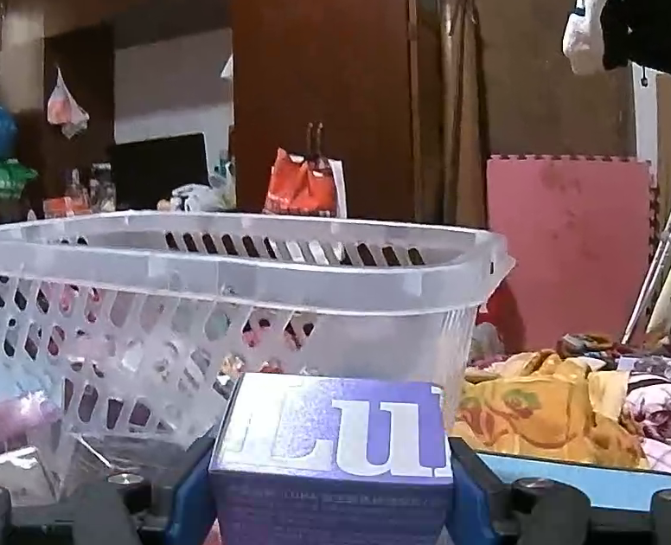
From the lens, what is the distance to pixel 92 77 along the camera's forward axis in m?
3.344

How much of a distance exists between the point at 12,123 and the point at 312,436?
11.788 ft

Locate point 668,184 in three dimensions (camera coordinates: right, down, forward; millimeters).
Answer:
(1440, -391, 2516)

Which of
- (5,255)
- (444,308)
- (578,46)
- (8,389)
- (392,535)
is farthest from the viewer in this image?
(578,46)

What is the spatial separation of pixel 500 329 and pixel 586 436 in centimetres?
184.8

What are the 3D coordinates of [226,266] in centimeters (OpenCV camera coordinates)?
(-3.9, -0.2, 22.9)

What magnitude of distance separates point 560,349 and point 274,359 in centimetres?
158.8

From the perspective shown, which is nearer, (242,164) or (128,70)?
(242,164)

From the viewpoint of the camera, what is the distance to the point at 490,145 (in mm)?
2826

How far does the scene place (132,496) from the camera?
0.094m

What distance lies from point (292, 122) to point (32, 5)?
1.775 meters

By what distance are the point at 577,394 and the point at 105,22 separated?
116.59 inches

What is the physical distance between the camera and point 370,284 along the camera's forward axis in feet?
0.712

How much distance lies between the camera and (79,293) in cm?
26.9

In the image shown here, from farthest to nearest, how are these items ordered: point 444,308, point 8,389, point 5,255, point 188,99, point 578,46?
point 188,99 > point 578,46 > point 8,389 > point 5,255 > point 444,308

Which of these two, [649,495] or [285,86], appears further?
[285,86]

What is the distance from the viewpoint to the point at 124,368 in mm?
270

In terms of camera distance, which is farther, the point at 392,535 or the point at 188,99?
the point at 188,99

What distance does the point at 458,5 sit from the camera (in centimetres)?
274.9

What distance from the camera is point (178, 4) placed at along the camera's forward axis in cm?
279.5

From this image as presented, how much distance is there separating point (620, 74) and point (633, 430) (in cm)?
221.3

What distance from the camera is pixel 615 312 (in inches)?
102.51

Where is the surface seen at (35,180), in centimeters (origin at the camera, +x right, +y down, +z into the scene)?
(-159.3, -50.2, 315.4)
